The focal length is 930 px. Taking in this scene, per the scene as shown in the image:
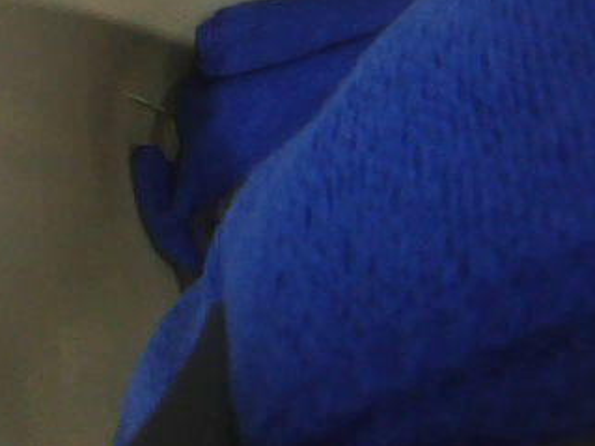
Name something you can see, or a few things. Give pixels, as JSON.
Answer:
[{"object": "folded blue towel", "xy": [564, 140]}]

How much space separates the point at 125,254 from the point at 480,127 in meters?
0.350

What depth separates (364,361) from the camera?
0.265 ft

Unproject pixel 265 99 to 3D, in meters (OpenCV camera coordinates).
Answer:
(-0.014, -0.056, 0.420)

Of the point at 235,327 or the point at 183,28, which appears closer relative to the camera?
the point at 235,327

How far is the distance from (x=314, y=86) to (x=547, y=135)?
0.336 metres

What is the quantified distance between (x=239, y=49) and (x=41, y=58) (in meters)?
0.089

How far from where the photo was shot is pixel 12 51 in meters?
0.363

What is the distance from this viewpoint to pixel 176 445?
0.280ft

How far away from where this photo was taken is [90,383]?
37.2 centimetres

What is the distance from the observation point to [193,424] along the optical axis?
0.089m

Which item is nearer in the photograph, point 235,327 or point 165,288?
point 235,327

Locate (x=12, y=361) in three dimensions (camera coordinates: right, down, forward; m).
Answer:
(-0.099, 0.048, 0.332)

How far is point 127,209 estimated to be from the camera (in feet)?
1.424

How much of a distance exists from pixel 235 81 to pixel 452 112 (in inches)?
13.58

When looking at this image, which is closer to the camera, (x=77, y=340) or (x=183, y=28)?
(x=77, y=340)

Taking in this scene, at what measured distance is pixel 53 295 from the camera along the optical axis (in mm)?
366

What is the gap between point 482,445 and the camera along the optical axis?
0.268ft
